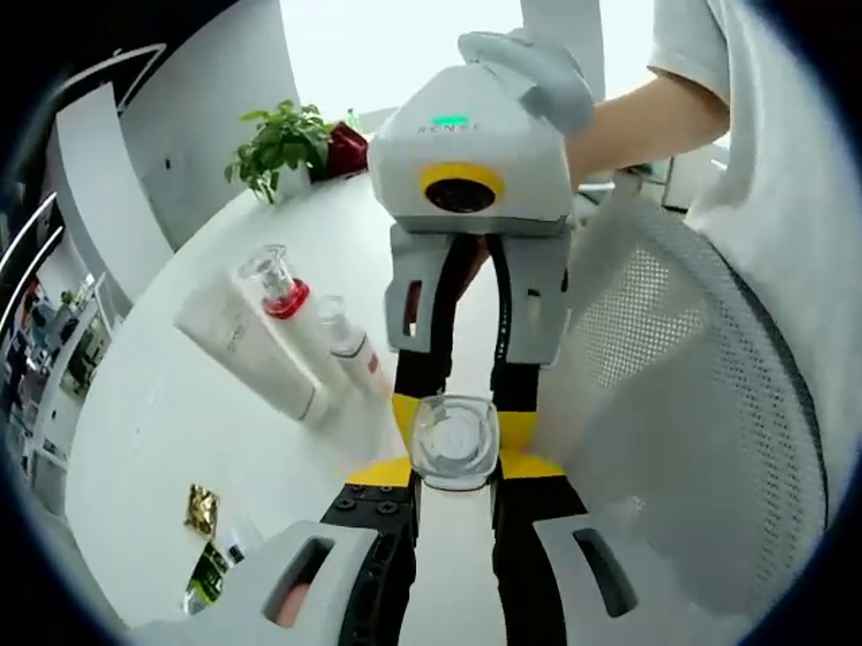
1. If pixel size alone were used to judge real size, would that method underestimate or overestimate the potted plant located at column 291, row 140 relative to the small white bottle located at column 352, row 349?
Options: overestimate | underestimate
underestimate
2. From the camera's view, the small white bottle located at column 352, row 349 is not on which side of the white tube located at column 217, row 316: left or right?
Options: left | right
left
3. In a re-render with exponential distance fog, which would show weaker contrast, the potted plant or the small white bottle located at column 352, row 349?
Options: the potted plant | the small white bottle
the potted plant
4. From the viewpoint of someone looking back toward the camera, is the small white bottle located at column 352, row 349 left of the white tube?
Options: yes | no
yes
